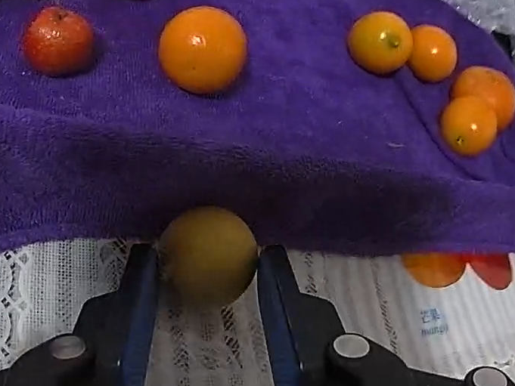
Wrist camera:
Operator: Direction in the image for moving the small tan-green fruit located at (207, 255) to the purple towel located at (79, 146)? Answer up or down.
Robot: Up.
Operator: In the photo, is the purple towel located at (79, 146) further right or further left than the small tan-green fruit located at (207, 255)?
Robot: Left.
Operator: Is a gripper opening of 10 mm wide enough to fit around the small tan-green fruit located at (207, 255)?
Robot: No.
